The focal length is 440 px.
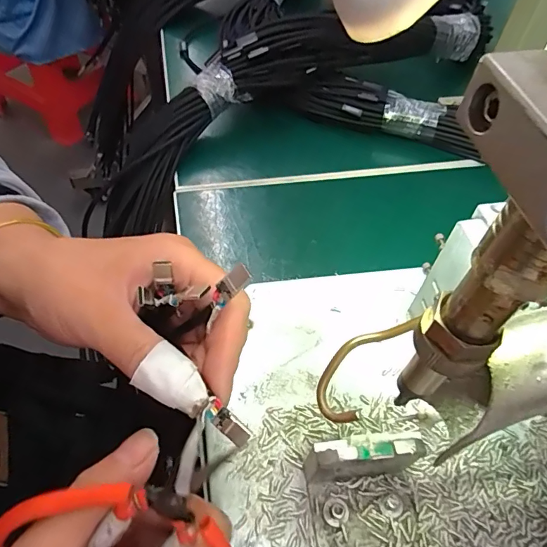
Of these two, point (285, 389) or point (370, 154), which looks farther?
point (370, 154)

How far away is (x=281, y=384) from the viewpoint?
25.2 cm

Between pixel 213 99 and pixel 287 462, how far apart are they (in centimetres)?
29.0

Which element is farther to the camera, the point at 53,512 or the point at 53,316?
the point at 53,316

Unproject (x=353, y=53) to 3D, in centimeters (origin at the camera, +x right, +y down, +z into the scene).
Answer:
(7.4, -20.5, 41.3)

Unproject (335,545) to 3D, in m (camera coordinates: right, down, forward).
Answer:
(0.029, 0.127, 0.206)

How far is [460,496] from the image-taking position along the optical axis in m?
0.222

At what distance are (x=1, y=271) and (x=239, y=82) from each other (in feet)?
0.853

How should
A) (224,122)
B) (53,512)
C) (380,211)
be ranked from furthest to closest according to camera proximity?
(224,122), (380,211), (53,512)

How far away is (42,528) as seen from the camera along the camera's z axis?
0.149 meters

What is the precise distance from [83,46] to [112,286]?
1.468 meters

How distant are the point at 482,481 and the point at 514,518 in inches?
0.79

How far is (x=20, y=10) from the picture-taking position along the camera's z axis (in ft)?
4.017

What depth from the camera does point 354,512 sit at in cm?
21.4

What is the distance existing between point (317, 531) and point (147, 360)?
0.120 meters

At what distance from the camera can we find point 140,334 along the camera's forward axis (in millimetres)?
172

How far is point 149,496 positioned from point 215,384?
0.143 feet

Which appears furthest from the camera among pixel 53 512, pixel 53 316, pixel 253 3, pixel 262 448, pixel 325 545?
pixel 253 3

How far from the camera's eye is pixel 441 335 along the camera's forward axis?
0.113 meters

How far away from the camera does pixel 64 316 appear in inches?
6.85

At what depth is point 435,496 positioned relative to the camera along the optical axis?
0.221 meters

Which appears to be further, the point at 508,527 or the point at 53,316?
the point at 508,527

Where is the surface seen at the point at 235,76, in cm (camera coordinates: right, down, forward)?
(-3.2, -16.9, 38.0)
